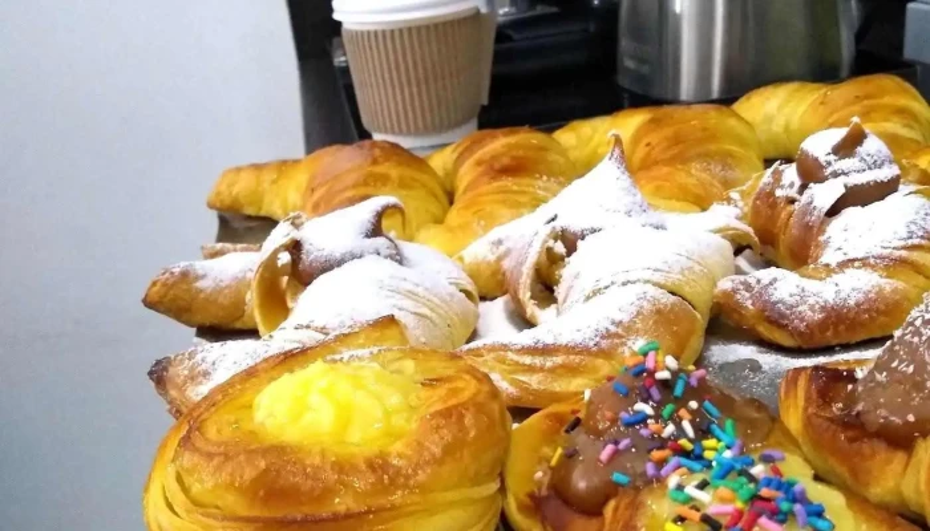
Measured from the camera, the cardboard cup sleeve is 76 centimetres away.
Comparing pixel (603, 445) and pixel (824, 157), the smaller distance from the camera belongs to pixel (603, 445).
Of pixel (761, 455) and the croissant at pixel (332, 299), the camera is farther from the croissant at pixel (332, 299).
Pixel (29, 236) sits 106 centimetres from the camera.
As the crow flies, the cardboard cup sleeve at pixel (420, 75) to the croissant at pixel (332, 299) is 24 centimetres.
